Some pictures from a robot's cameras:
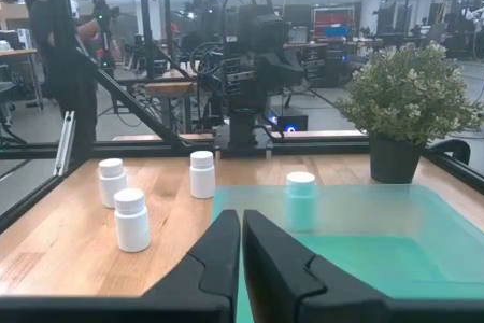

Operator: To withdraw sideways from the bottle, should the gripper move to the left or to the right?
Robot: right
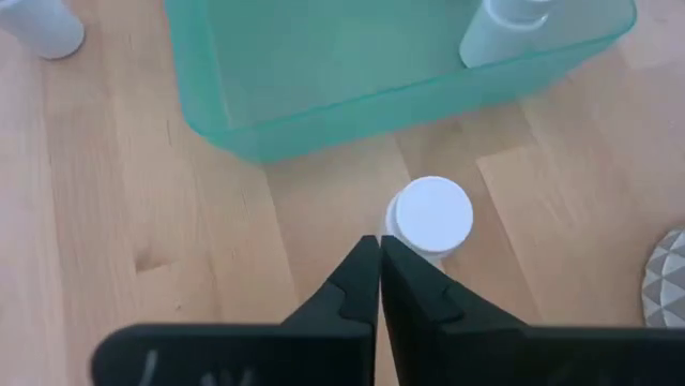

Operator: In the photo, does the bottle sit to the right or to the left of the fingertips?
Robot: right
